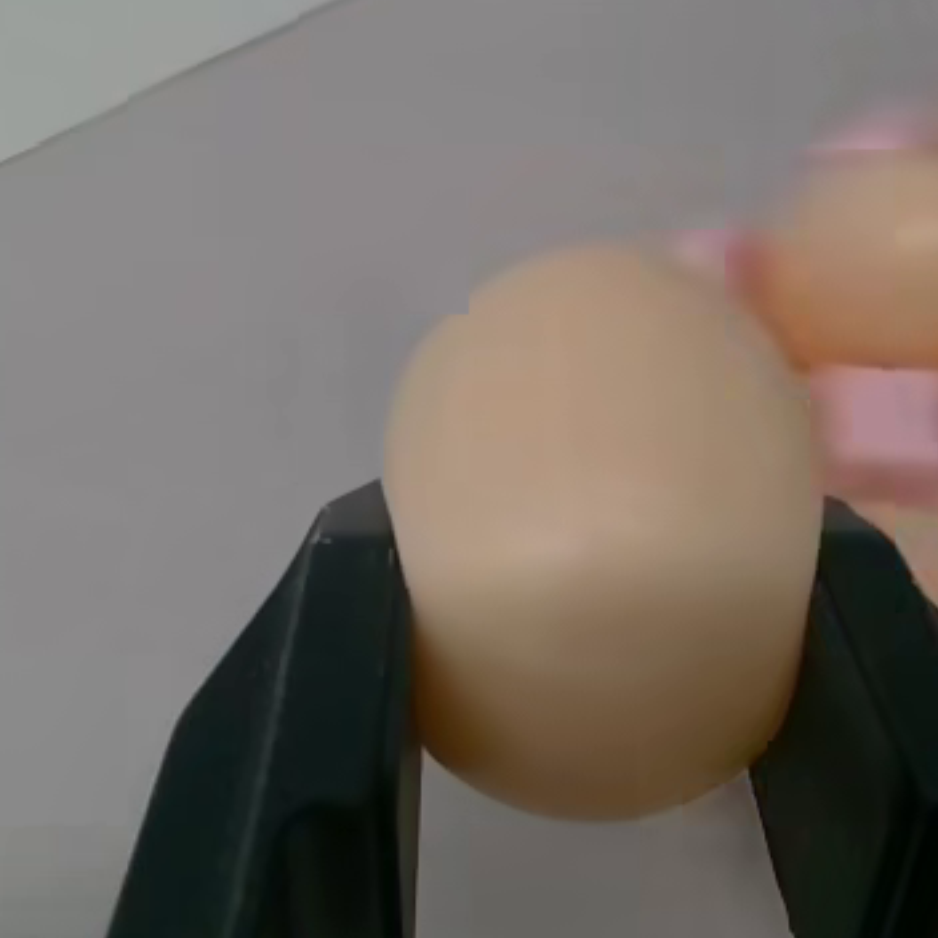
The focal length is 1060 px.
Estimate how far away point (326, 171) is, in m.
0.232
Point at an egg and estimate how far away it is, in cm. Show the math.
Position in the image: (608, 507)
Opposite edges: (400, 560), (822, 501)
Span in pixels = sqrt((822 - 400)^2 + (560 - 501)^2) = 426 px
Actual span: about 3.0 cm
Depth = focal length * actual span / span in pixels = 1060 * 3.0 / 426 = 7.5 cm
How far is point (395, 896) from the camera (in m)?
0.064
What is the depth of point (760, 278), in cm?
16.3
